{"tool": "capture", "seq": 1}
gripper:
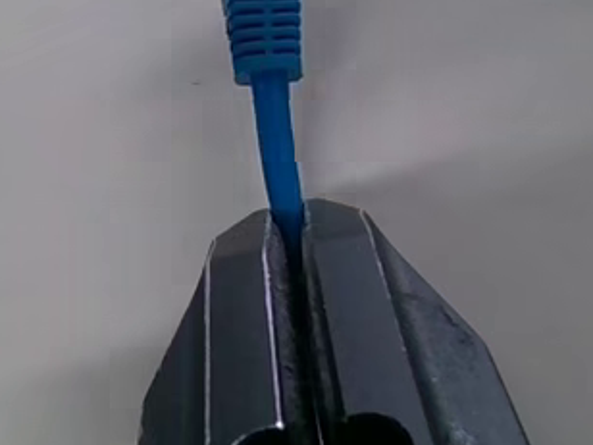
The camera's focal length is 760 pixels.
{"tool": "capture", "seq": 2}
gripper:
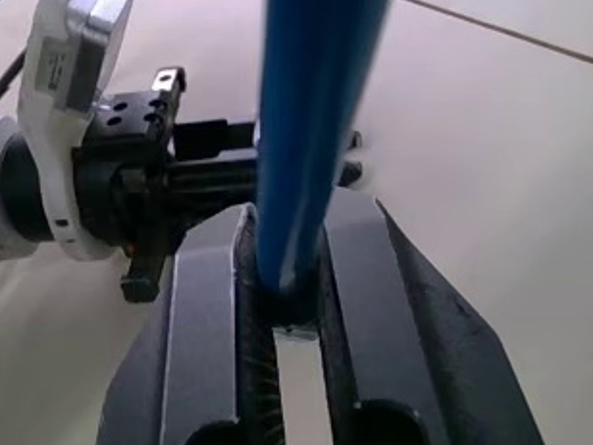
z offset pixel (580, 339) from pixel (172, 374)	17 cm
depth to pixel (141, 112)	29 cm
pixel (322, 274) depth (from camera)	8 cm
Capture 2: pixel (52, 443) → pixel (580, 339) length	19 cm
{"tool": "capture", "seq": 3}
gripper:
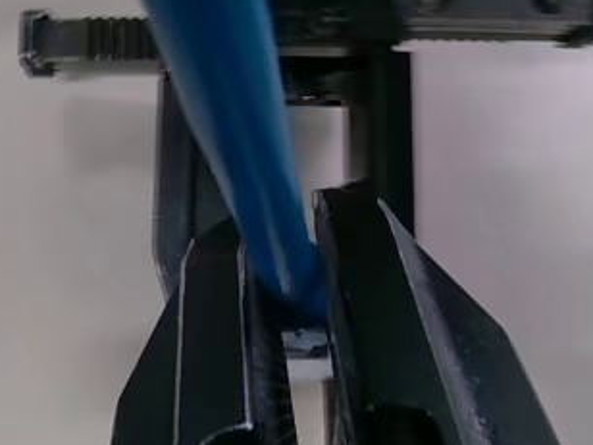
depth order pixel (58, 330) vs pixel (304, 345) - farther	Pixel (58, 330)
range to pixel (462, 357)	7 cm
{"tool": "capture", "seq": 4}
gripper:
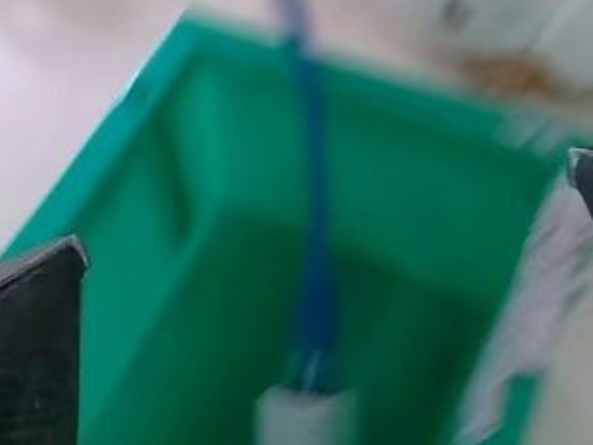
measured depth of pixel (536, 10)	21 cm
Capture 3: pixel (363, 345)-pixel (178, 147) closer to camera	Pixel (363, 345)
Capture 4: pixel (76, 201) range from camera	18 cm
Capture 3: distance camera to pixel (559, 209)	18 cm
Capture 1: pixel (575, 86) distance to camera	12 cm
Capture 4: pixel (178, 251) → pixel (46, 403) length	15 cm
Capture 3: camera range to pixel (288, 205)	7 cm
